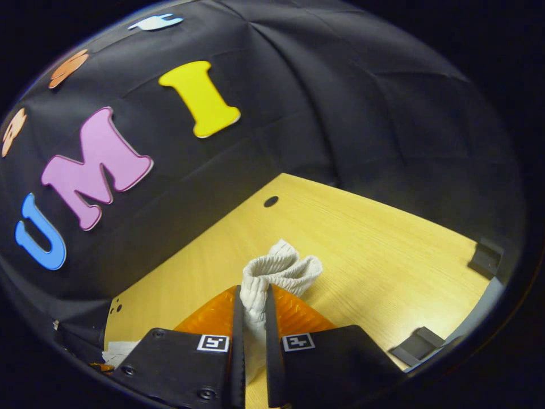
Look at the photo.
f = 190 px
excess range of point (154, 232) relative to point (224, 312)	0.457 metres
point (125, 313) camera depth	0.415 metres
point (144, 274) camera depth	0.569 metres
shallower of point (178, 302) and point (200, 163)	point (178, 302)
